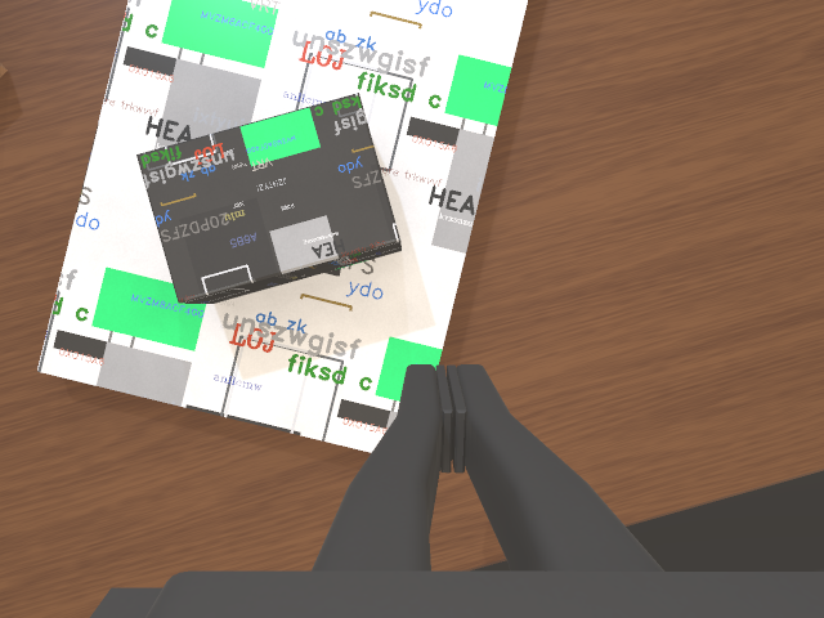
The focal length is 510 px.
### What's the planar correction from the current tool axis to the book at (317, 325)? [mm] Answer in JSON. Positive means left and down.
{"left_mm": 44, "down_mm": -1}

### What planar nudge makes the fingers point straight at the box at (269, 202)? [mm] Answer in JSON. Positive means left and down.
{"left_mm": 54, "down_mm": -47}

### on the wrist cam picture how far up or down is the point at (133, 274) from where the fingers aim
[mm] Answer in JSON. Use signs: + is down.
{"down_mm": -19}

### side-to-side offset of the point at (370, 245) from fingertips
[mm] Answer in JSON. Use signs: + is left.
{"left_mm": 22}

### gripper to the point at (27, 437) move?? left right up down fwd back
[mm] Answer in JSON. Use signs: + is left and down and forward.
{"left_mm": 163, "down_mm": 46, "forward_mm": 60}

